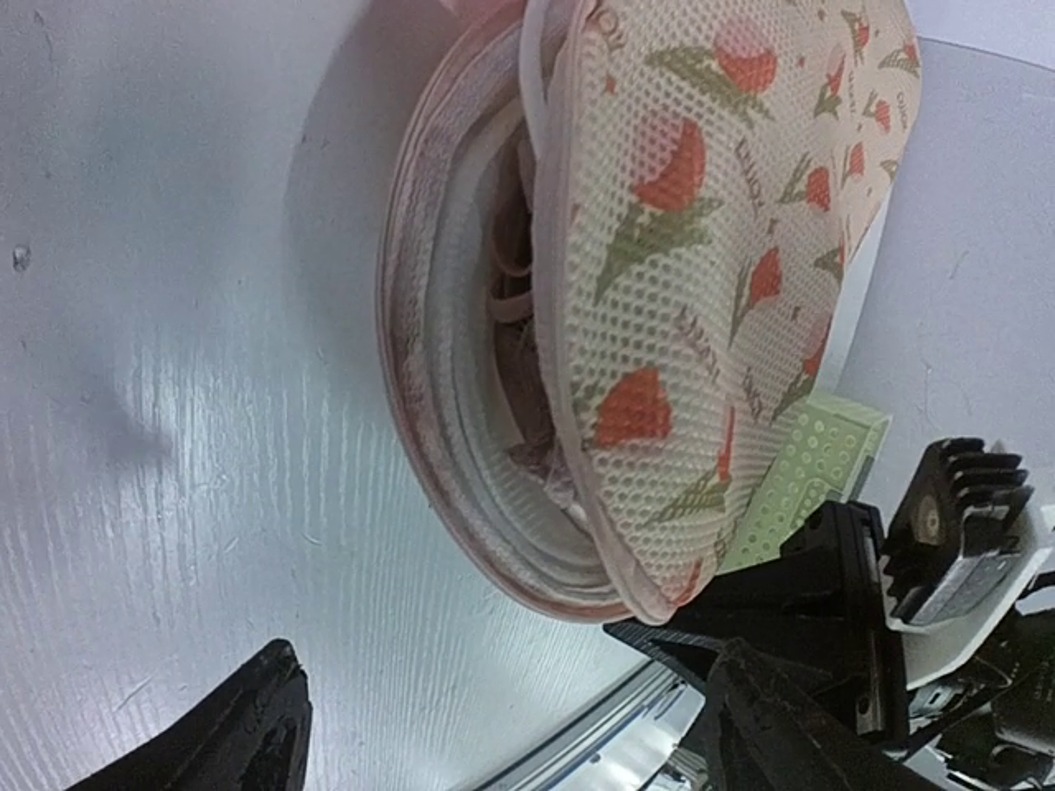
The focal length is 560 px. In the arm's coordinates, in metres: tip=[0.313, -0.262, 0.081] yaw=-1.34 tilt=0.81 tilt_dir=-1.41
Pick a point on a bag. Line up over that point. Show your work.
Bag: pixel (726, 248)
Where the gripper would land: (305, 497)
Offset right in the image ≈ 0.074 m
Offset up in the image ≈ 0.064 m
Image right, in the arm's axes = (cos(yaw), sin(yaw)) = (cos(-1.34), sin(-1.34)) = (0.229, -0.973)
Image up, in the arm's axes = (-sin(yaw), cos(yaw)) = (0.973, 0.229)
Move = offset right × image right + offset up × image up = 0.074 × (0.229, -0.973) + 0.064 × (0.973, 0.229) = (0.079, -0.057) m
Target = tip + move = (0.313, -0.262) + (0.079, -0.057) = (0.392, -0.319) m
Length of the move = √(0.079² + (-0.057)²) = 0.097 m
Lined up before the move (within 0.02 m)? 0.097 ≥ 0.02, so no
